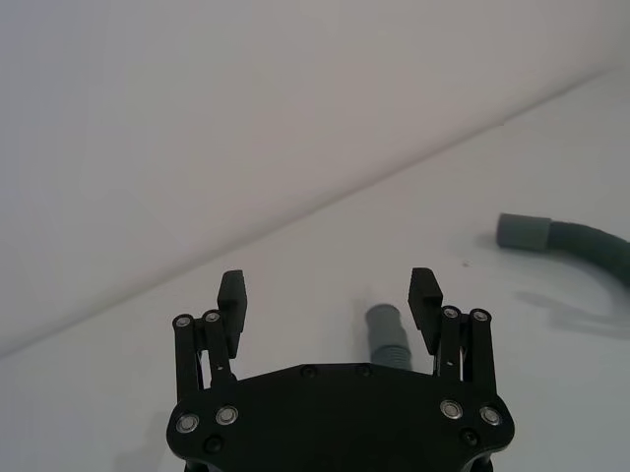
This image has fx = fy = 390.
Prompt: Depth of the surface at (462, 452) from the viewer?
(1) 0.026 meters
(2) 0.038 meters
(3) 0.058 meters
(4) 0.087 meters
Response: 4

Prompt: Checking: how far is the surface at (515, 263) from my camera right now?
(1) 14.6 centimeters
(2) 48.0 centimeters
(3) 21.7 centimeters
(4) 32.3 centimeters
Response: 4

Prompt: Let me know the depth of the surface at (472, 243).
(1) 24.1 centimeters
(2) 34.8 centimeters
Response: 2

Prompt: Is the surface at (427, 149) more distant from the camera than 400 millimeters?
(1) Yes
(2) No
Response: 1

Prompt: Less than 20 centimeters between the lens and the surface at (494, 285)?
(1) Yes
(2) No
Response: 2

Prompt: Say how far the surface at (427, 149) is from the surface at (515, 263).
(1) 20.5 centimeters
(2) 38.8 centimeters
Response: 1

